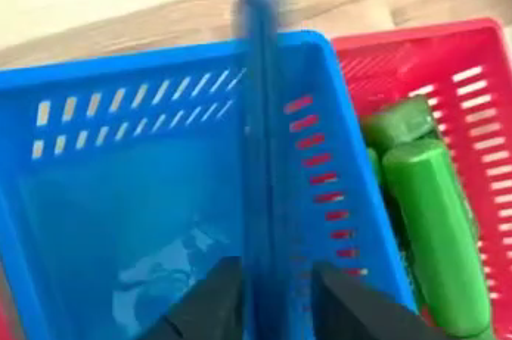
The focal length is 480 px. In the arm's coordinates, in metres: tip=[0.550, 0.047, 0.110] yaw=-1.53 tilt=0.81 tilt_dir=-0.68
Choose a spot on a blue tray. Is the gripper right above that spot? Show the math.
Blue tray: pixel (127, 118)
Where the gripper would land: (126, 290)
Offset right in the picture ≈ -0.014 m
Offset up in the picture ≈ 0.058 m
Picture right, in the arm's axes = (cos(yaw), sin(yaw)) = (cos(-1.53), sin(-1.53)) = (0.041, -0.999)
Picture up, in the arm's axes = (-sin(yaw), cos(yaw)) = (0.999, 0.041)
Move = offset right * picture right + offset up * picture up = -0.014 * (0.041, -0.999) + 0.058 * (0.999, 0.041) = (0.057, 0.016) m
Target = tip + move = (0.550, 0.047) + (0.057, 0.016) = (0.607, 0.063) m
Length of the move = sqrt(0.057^2 + 0.016^2) = 0.059 m
Lined up (within 0.02 m)? 0.059 >= 0.02, so no
